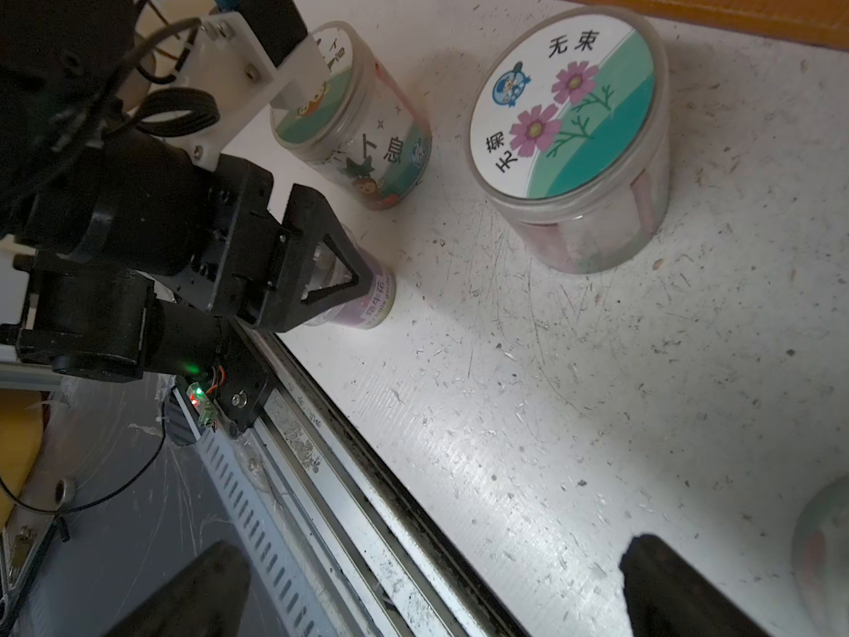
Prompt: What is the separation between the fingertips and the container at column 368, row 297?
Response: approx. 19.7cm

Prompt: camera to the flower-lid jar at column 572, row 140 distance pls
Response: approx. 15.5cm

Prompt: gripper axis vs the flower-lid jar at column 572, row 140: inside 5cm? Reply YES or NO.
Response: NO

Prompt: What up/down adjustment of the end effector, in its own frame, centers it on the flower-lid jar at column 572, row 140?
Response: up by 8.5cm

